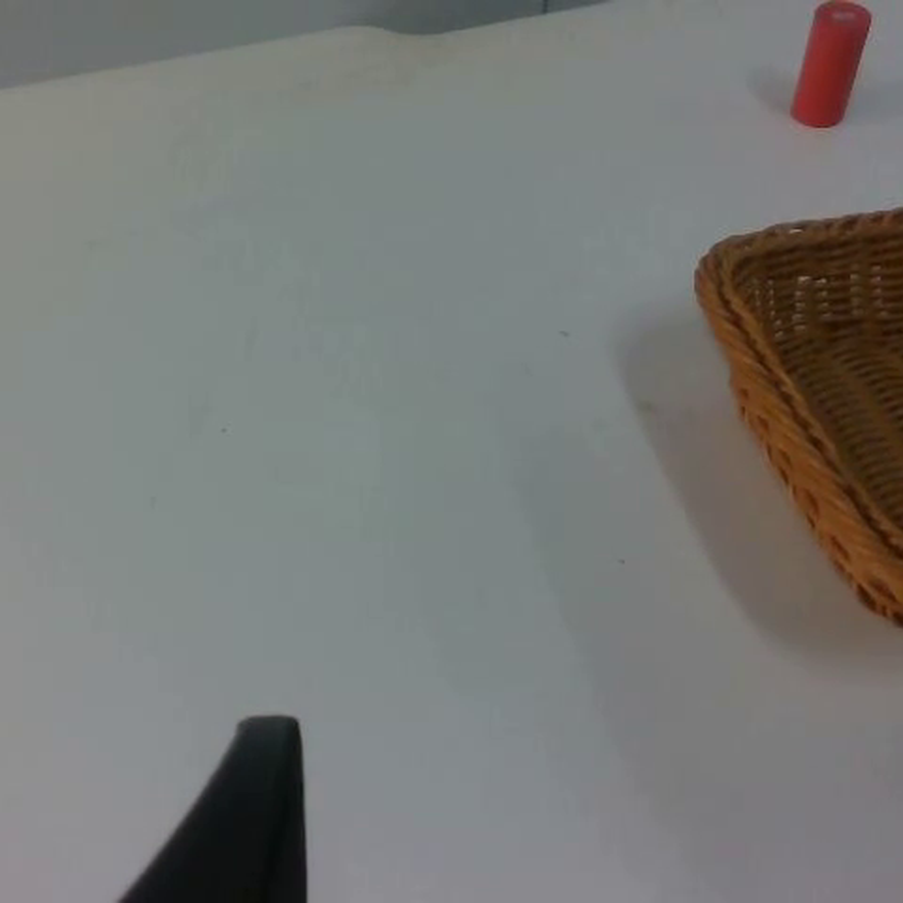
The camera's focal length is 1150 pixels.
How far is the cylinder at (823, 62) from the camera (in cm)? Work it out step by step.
Real size ~ 2.9 cm
Endpoints: (804, 57), (857, 71)
Size in pixels = sqrt((857 - 804)**2 + (71 - 57)**2) = 55 px
Depth = focal length * real size / size in pixels = 1150 * 2.9 / 55 = 60.6 cm
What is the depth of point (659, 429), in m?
0.528
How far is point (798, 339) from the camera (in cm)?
53.2
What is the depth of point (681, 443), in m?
0.522
